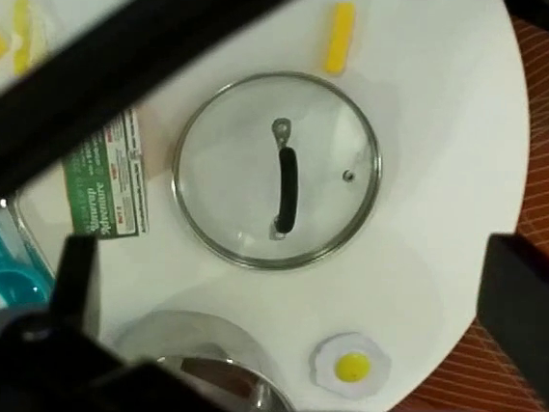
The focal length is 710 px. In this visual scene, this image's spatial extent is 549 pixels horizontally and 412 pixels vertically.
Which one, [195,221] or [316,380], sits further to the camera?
[316,380]

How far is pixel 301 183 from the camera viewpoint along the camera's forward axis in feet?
1.953

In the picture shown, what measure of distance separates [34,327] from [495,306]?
0.102 m

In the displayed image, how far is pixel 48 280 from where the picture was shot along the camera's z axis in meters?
0.577

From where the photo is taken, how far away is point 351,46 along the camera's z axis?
0.566 m

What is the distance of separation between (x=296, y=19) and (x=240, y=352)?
0.893 feet

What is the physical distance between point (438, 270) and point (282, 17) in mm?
258

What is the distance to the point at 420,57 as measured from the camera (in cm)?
57.8

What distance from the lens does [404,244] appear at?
63.1 centimetres

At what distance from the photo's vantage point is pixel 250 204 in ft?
1.949

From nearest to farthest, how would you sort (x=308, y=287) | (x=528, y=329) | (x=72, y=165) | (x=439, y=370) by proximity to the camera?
(x=528, y=329), (x=72, y=165), (x=308, y=287), (x=439, y=370)

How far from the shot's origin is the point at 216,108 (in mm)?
563

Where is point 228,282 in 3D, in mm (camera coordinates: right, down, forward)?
(-41, 66, 616)

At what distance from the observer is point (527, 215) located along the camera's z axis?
3.108 ft

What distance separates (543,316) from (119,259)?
482 mm

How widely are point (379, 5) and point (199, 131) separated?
0.554 feet

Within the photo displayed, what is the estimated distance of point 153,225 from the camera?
1.927ft

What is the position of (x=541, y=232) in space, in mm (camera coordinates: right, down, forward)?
(328, 31, 959)

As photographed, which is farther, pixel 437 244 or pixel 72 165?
pixel 437 244

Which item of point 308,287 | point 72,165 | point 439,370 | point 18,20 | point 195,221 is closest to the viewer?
point 72,165

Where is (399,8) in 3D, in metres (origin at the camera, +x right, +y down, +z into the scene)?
(0.094, -0.152, 0.563)

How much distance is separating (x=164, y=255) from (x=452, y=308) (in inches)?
10.16
